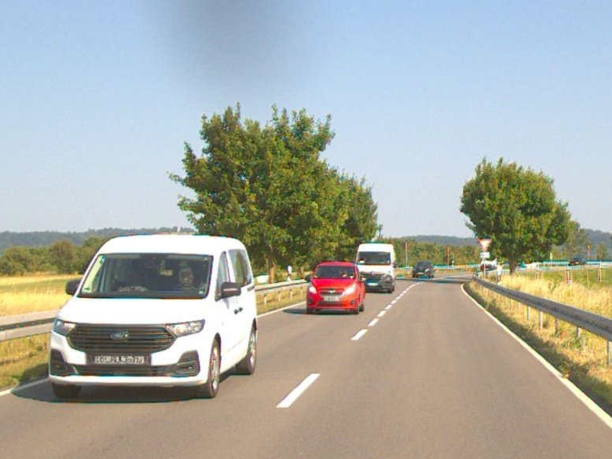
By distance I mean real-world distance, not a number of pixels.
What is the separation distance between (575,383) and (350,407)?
12.8 feet

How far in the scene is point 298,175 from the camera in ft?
227

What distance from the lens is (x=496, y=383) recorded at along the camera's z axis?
53.2 ft

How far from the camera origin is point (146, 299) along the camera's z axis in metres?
15.3

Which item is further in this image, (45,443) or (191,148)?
(191,148)

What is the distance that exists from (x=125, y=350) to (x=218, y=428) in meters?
3.27

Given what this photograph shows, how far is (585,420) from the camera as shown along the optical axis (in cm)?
1238

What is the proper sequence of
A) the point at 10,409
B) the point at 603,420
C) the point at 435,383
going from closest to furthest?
1. the point at 603,420
2. the point at 10,409
3. the point at 435,383

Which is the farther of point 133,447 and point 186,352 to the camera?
point 186,352

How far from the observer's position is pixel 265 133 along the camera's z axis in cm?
7348

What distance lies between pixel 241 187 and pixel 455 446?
192 ft

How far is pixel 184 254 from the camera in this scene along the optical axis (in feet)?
54.2

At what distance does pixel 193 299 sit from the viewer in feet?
50.8

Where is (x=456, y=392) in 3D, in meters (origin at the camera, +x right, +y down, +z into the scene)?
(1.80, 1.86, 15.06)

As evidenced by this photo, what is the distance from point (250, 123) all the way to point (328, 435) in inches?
2320

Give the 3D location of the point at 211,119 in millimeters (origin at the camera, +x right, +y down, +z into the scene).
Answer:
(-4957, -5610, 69110)

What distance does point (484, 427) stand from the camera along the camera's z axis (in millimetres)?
11814

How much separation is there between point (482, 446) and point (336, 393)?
450cm

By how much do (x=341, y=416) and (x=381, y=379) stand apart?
4.04 m

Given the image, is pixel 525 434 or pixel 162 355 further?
pixel 162 355

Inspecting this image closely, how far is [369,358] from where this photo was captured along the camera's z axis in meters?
20.4

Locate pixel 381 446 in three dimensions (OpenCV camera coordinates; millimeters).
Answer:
(639, 1761, 10807)

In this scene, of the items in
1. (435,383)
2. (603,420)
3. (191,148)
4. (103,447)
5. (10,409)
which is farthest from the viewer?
(191,148)
